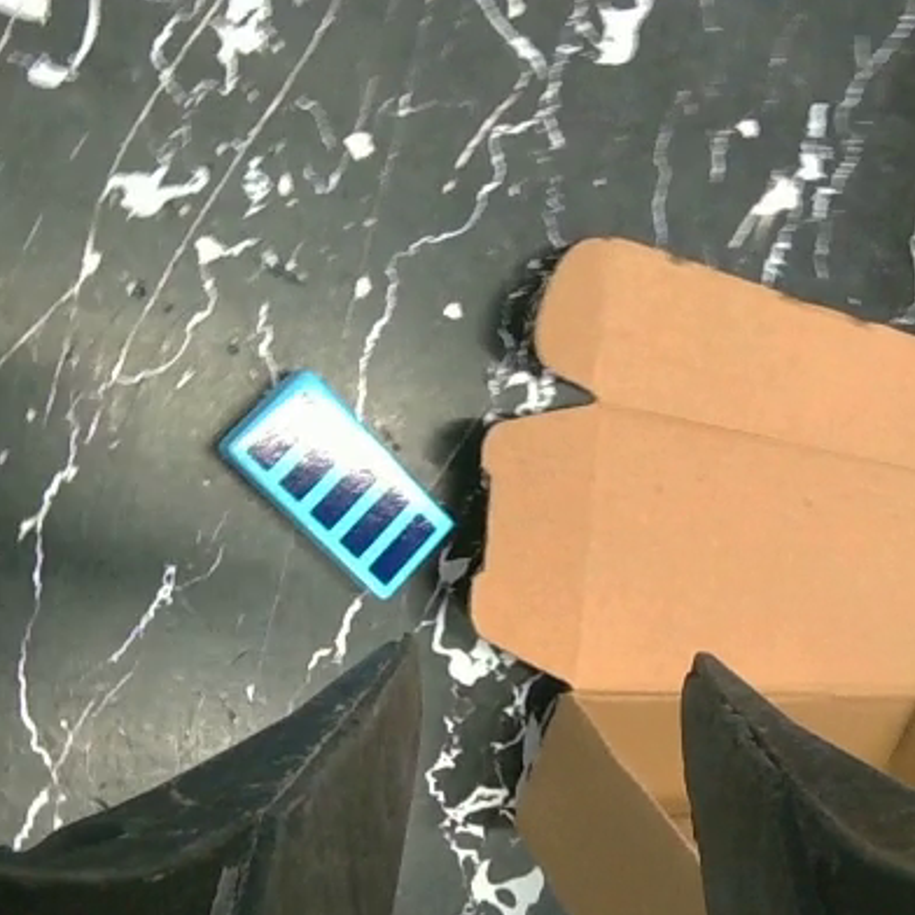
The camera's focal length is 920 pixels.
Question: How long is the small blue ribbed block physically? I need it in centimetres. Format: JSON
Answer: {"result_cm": 5.8}

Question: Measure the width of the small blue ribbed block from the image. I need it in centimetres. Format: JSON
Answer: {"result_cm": 3.0}

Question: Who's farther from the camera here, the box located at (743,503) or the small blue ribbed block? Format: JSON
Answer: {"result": "box"}

